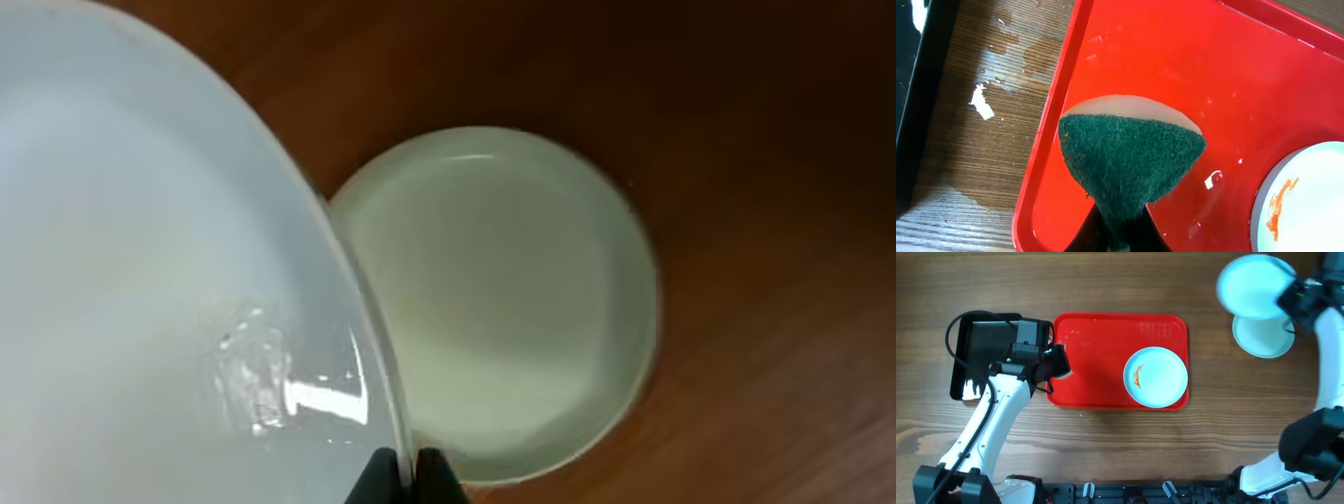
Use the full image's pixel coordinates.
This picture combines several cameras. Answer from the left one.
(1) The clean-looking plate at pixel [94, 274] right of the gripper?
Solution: no
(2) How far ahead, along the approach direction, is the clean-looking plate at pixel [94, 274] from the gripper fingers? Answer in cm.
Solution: Approximately 5.1 cm.
